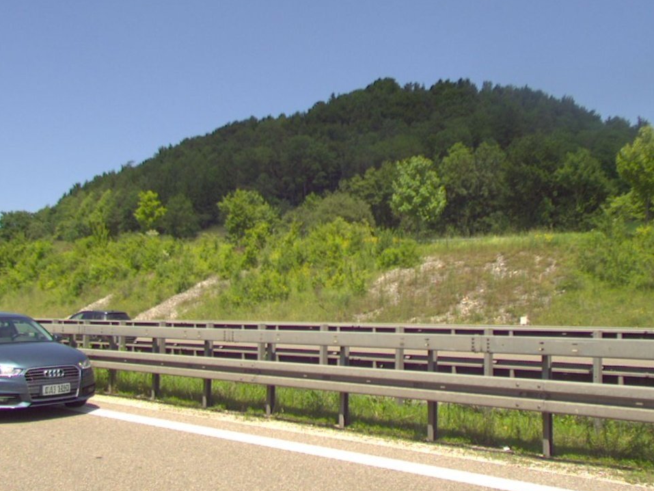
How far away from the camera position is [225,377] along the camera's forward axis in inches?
370

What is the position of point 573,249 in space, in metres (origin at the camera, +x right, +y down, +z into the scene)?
(13.19, 0.29, 37.12)

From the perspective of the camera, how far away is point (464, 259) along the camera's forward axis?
4090 cm

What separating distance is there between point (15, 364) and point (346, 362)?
446 cm

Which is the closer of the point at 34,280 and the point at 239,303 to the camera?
the point at 239,303

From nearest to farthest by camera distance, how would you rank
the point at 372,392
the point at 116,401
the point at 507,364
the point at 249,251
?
the point at 372,392 → the point at 507,364 → the point at 116,401 → the point at 249,251

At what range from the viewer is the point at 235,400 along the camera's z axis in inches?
405

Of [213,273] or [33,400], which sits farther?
[213,273]

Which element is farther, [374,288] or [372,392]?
[374,288]

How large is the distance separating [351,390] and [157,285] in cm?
4815

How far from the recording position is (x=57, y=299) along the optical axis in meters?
60.5

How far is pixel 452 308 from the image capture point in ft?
113

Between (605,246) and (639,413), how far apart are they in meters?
29.7

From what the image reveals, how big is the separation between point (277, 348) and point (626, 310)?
21.6 m

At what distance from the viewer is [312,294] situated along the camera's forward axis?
135 ft

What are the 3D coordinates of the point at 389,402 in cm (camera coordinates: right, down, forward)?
(84, 205, 907)

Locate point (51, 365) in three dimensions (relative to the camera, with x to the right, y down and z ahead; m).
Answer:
(-3.83, 1.62, 9.26)

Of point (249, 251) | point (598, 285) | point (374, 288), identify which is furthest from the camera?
point (249, 251)

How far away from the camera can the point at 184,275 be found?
52309 mm

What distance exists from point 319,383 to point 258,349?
111 inches

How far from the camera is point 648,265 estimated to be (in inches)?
1156

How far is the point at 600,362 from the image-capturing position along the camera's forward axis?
24.7 ft

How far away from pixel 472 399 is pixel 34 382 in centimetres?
596
